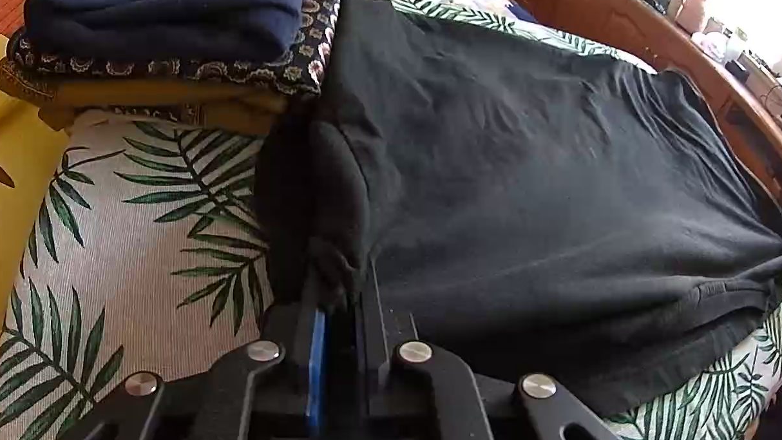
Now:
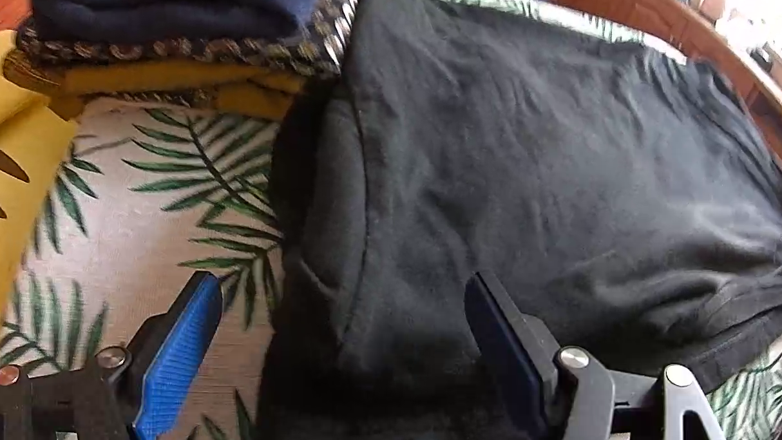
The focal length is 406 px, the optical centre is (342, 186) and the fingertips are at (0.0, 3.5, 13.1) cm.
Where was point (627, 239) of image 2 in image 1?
[590, 246]
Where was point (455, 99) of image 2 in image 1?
[428, 117]
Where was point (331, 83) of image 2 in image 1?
[312, 101]
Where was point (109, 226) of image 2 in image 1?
[104, 236]
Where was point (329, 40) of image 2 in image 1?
[311, 63]
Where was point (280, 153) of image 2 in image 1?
[263, 167]
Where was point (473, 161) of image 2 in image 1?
[442, 176]
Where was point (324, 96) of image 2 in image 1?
[306, 115]
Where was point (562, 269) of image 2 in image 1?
[526, 274]
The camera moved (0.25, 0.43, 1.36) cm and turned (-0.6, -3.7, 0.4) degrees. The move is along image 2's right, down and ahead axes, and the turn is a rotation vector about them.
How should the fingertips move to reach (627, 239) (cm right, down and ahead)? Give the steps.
Same point in image 1: (590, 246)
Lens distortion: too large to triangulate
Depth by eye ≈ 16.0 cm
Right of the camera ≈ 13.9 cm
Down from the camera ≈ 2.6 cm
Offset = (right, down, depth) − fingertips = (13.9, 2.6, 16.0) − (0.0, 3.5, 13.1) = (13.9, -0.9, 2.9) cm
Between the fingers? no
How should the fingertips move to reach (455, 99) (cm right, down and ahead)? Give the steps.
Same point in image 1: (428, 117)
Lens distortion: too large to triangulate
Depth by eye ≈ 20.4 cm
Right of the camera ≈ 6.0 cm
Down from the camera ≈ -4.6 cm
Offset = (right, down, depth) − fingertips = (6.0, -4.6, 20.4) − (0.0, 3.5, 13.1) = (6.0, -8.1, 7.3) cm
Between the fingers? no
